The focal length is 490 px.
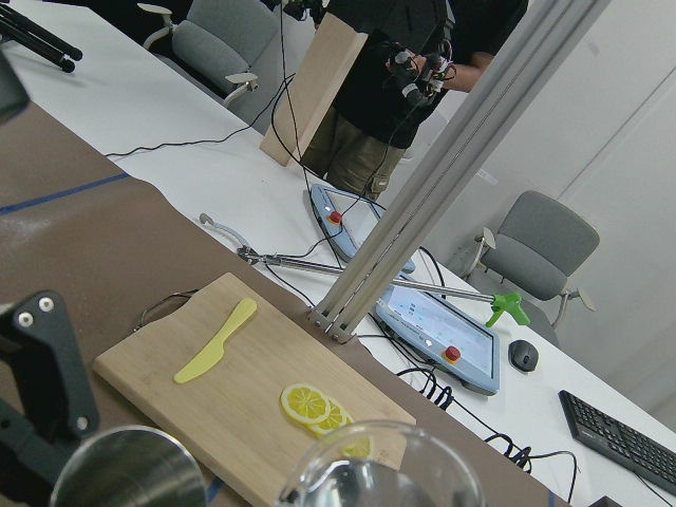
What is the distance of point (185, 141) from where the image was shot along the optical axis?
3.832ft

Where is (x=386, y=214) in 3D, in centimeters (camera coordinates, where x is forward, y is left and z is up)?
(62.2, -6.0, 4.7)

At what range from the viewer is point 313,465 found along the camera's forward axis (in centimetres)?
21.3

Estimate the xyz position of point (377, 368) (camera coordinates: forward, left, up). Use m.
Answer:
(0.714, -0.056, -0.170)

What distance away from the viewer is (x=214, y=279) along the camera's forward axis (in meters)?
0.686

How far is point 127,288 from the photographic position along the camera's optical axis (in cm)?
59.3

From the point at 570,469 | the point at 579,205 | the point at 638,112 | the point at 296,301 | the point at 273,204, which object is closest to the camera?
the point at 296,301

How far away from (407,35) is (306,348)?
0.809 metres

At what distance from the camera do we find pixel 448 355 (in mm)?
964

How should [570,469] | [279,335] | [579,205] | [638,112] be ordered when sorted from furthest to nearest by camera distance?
[579,205] → [638,112] → [570,469] → [279,335]

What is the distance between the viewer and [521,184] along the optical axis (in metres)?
2.417

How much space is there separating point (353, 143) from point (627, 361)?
1963 mm

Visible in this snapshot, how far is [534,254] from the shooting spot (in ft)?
7.632

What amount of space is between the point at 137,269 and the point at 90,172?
205 millimetres

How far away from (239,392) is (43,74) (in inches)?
36.44

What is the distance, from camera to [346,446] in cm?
22.9

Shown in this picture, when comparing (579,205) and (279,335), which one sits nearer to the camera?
(279,335)

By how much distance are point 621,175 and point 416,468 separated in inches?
95.82

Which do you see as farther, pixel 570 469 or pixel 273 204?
pixel 273 204

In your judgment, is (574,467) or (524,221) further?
(524,221)

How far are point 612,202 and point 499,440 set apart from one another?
74.67 inches

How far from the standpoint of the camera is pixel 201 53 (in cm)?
228.6

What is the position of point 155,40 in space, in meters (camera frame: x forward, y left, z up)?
(2.293, 0.862, 0.993)
